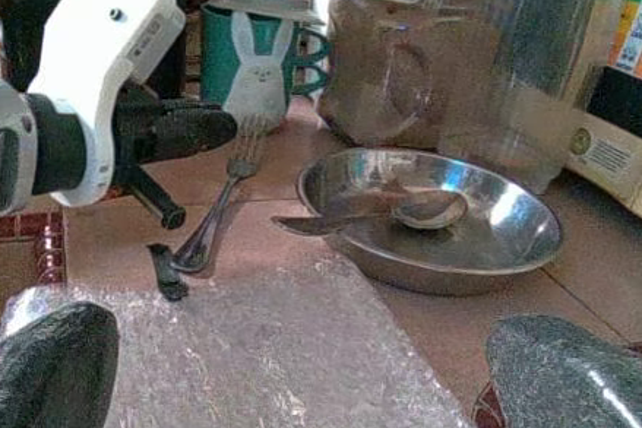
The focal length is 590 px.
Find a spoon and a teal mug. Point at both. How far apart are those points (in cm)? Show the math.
Spoon: at (433, 211), depth: about 39.3 cm
Teal mug: at (250, 62), depth: about 46.8 cm
Gap in the image plane: about 17.9 cm
Depth gap = 46.8 - 39.3 = 7.5 cm
Total distance = sqrt(gap in the image plane^2 + depth gap^2) = sqrt(17.9^2 + 7.5^2) = 19.4 cm
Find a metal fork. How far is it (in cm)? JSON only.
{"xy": [192, 256], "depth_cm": 34.3}
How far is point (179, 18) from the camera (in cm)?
27.7
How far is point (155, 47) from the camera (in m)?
0.280
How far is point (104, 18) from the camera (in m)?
0.267
